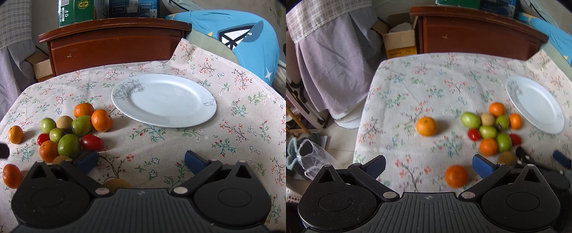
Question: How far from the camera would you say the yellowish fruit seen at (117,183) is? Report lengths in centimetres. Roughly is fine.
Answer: 11 centimetres

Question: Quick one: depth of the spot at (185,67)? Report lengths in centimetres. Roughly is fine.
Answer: 39 centimetres

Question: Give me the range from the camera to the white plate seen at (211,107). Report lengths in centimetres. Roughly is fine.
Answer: 22 centimetres

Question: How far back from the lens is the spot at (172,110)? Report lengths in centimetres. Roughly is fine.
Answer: 22 centimetres

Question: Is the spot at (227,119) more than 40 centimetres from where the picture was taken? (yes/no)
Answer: No

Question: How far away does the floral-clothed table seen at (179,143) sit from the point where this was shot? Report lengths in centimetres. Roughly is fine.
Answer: 17 centimetres

